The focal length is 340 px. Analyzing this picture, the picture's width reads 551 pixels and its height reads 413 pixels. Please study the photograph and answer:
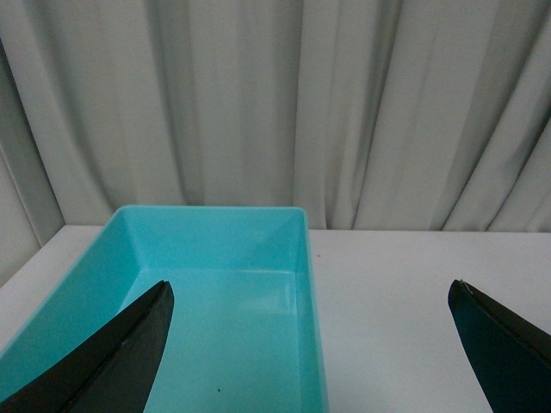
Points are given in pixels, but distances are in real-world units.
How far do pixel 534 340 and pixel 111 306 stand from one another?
430 millimetres

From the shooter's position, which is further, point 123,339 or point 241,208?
point 241,208

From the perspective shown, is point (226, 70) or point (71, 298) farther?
point (226, 70)

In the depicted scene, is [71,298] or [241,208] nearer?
[71,298]

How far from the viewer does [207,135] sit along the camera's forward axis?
48.2cm

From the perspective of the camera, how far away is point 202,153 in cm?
49.9

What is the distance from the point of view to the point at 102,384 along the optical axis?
0.066m

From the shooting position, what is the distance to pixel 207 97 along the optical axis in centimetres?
45.2

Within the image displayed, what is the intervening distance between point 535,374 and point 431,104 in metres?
0.454

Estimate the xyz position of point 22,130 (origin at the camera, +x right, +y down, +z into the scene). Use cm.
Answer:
(-35.5, -11.4, 47.9)

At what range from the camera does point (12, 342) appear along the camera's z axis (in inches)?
10.38

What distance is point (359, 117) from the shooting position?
0.475 m

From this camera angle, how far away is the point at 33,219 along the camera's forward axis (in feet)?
1.702

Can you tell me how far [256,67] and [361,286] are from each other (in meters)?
0.322

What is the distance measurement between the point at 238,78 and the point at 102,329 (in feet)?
1.360

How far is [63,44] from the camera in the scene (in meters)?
0.426

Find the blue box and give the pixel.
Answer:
[215,217]

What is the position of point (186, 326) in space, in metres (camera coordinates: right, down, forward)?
(-0.105, 0.136, 0.404)
